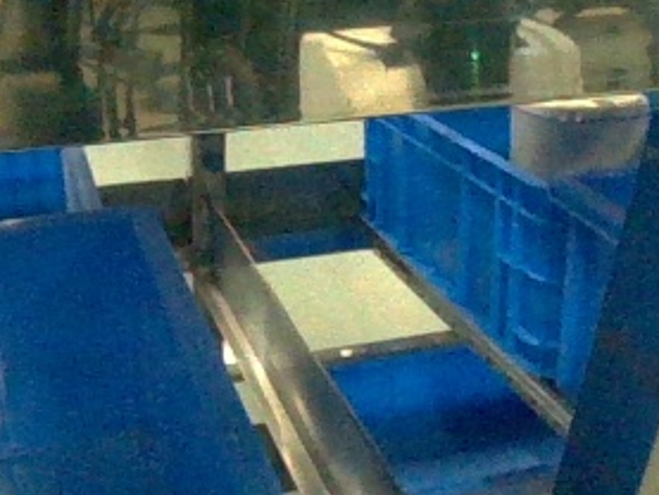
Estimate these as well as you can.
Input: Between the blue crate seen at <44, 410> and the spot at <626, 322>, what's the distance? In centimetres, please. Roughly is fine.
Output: 45 cm
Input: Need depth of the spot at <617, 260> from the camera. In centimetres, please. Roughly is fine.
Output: 29 cm
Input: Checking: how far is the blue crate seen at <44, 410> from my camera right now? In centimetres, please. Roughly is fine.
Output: 64 cm
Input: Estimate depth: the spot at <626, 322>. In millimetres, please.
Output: 289 mm
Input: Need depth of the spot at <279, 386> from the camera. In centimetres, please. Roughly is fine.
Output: 78 cm
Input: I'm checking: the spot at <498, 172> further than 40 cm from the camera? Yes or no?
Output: Yes
